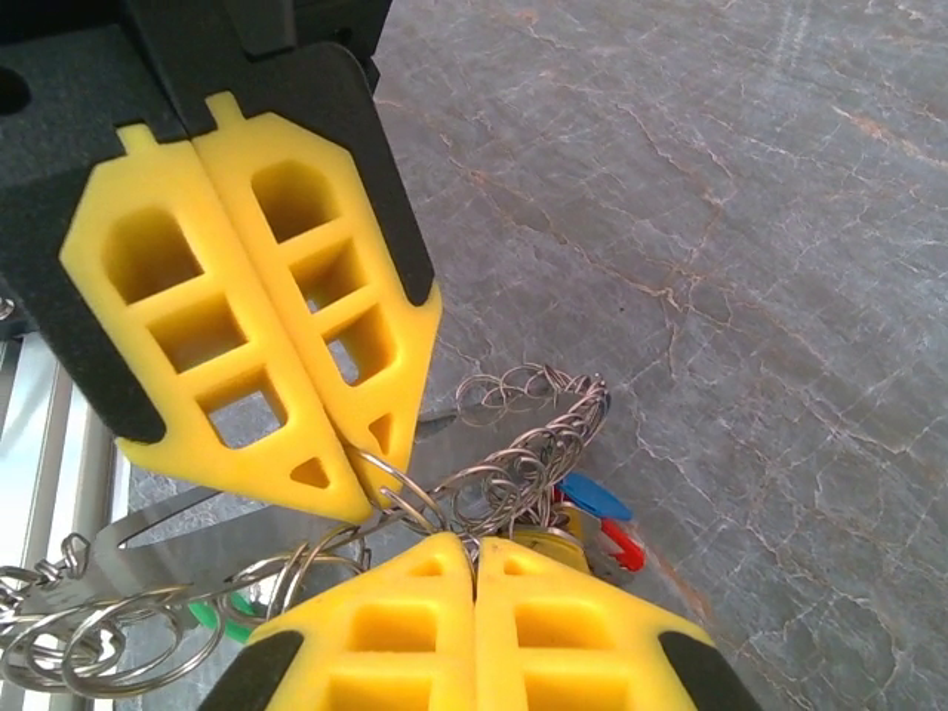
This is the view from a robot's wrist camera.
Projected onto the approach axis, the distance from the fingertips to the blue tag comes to 6.4 cm.
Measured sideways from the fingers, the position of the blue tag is 2.8 cm right.
